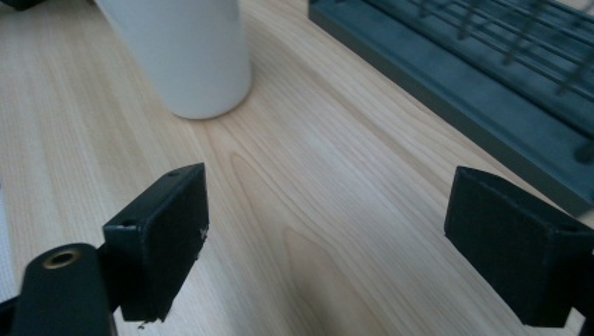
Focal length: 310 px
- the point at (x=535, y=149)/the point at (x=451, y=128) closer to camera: the point at (x=535, y=149)
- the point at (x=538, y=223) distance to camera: 6.3 centimeters
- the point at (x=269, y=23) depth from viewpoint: 25.8 centimeters
